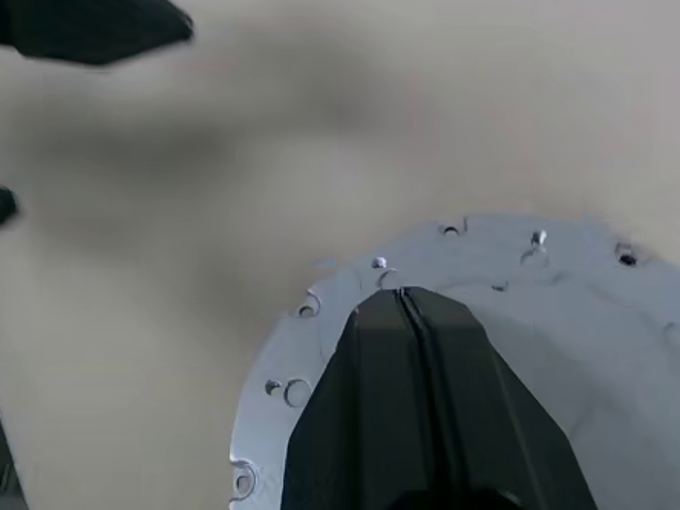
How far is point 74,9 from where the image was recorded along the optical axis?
139 millimetres

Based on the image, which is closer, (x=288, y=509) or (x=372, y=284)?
(x=288, y=509)

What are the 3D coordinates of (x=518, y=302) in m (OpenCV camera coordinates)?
(0.031, 0.008, 0.107)

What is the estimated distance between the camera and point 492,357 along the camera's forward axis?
0.072 metres

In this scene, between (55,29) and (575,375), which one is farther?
(55,29)

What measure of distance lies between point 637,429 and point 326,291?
5.8 centimetres

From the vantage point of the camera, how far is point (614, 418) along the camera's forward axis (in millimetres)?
92

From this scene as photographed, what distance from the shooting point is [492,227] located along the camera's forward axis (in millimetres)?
115

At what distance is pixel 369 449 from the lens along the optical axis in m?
0.060

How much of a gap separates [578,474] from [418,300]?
1.21 inches

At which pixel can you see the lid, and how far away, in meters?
(581, 382), 0.096 meters

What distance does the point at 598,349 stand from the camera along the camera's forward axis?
0.324ft

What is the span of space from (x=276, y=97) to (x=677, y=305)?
14.4 centimetres

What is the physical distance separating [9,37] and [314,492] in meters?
0.141

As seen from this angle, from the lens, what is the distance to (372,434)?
6.1cm

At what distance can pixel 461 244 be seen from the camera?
0.115 m

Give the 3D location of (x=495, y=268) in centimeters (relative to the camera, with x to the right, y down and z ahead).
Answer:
(2.8, 0.3, 11.1)

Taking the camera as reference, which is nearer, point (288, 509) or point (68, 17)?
point (288, 509)
